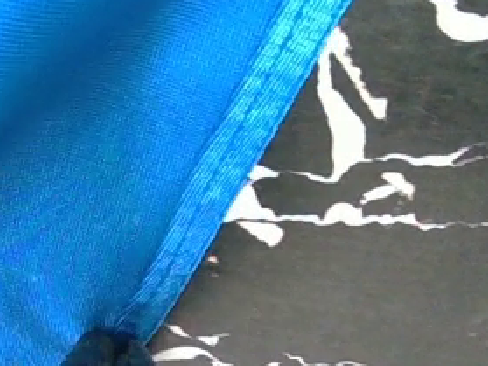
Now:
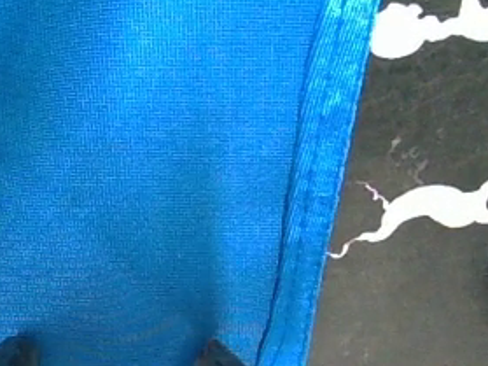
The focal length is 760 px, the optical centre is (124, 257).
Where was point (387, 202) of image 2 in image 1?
out of view
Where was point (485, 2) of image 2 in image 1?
out of view
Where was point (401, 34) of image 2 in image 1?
out of view
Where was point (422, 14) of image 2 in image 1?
out of view
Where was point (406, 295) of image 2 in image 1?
out of view
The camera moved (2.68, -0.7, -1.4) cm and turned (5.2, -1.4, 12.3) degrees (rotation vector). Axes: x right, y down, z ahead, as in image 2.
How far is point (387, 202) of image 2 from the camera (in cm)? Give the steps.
In image 1: out of view, so can't triangulate
Depth: about 13.5 cm
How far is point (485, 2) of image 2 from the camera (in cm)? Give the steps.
In image 1: out of view, so can't triangulate
Depth: about 11.7 cm
